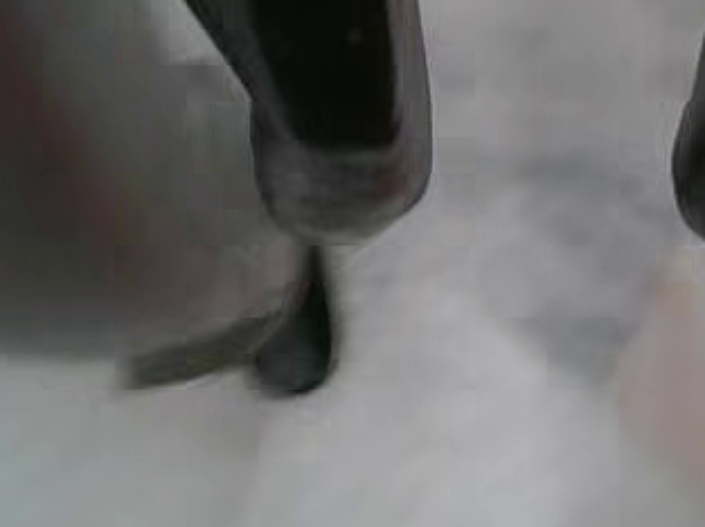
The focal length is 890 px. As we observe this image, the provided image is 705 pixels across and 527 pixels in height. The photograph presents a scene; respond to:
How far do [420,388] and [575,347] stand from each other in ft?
0.361

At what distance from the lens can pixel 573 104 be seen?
2.063ft

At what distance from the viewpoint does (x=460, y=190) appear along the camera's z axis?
62.1 centimetres

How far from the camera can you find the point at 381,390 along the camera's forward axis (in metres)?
0.607

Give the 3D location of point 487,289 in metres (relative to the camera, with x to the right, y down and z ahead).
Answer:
(0.093, 0.018, 0.612)

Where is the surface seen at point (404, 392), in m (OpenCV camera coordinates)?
(0.036, 0.087, 0.606)

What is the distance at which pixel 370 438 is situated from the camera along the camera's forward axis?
60.4cm

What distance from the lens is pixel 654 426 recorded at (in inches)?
23.49

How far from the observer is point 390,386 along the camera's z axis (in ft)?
1.992

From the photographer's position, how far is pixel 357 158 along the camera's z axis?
0.266ft

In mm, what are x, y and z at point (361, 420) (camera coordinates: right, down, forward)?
(7, 104, 606)

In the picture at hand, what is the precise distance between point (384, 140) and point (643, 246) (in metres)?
0.569

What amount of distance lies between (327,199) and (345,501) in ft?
1.768

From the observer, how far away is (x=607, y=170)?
0.620 meters

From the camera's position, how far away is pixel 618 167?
620 mm

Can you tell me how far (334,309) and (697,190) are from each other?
0.527 meters
